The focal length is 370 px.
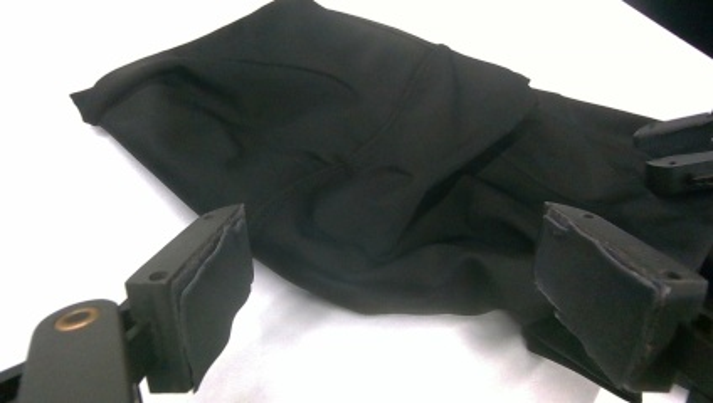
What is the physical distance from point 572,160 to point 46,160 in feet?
0.913

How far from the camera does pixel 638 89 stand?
0.310 meters

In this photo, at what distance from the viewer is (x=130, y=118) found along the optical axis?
171 mm

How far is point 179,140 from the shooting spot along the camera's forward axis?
17.4cm

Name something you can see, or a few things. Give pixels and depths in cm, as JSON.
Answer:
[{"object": "garment", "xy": [353, 168], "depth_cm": 19.5}]

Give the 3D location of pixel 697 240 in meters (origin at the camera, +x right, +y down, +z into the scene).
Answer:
(0.192, 0.023, 0.203)

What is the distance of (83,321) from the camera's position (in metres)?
0.061

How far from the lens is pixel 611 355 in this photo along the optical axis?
0.070 meters

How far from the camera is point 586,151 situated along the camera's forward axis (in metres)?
0.235

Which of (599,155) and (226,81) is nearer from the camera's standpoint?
(226,81)

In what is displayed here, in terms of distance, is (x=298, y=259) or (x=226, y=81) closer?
(x=298, y=259)

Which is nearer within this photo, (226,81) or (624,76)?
(226,81)

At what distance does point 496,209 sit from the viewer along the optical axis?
0.198 meters

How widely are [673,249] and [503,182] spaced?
0.099 meters

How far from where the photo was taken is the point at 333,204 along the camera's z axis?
6.99 inches

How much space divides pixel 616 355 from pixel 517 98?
0.695ft

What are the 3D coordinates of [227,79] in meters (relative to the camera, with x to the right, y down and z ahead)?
(-0.071, -0.068, 0.202)

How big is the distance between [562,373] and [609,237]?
105mm
